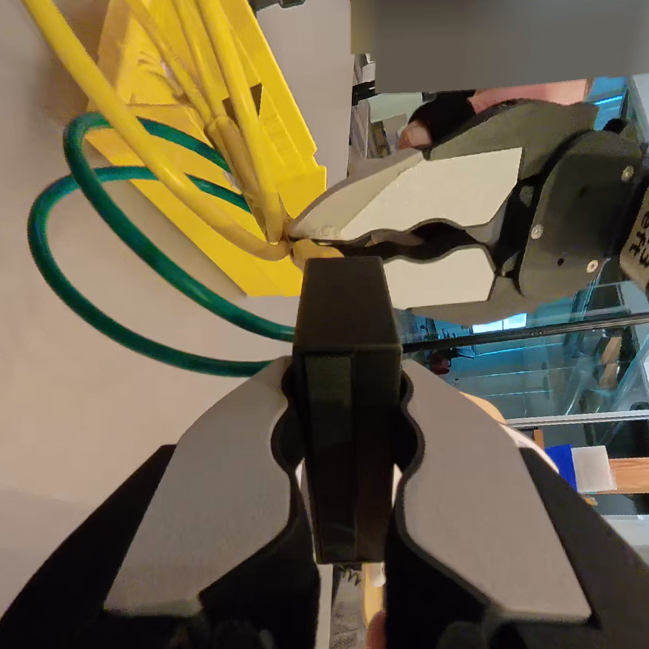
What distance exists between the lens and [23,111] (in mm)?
356

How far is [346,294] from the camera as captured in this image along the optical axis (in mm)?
116

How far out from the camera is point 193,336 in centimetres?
48.8

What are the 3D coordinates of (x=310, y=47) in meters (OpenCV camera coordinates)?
(-0.026, -0.597, 1.105)

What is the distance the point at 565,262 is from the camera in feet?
0.67

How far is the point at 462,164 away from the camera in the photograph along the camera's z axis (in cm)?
17.4

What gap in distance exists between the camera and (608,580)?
0.192 feet

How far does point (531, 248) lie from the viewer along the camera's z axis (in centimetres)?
19.7

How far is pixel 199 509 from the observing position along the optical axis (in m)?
0.07

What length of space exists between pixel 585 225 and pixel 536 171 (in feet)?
0.12

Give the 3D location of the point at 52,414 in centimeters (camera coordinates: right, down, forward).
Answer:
(-19.2, 6.7, 31.5)

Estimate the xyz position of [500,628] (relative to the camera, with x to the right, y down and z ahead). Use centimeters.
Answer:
(2.5, 4.3, 5.4)

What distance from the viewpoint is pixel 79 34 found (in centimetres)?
42.6
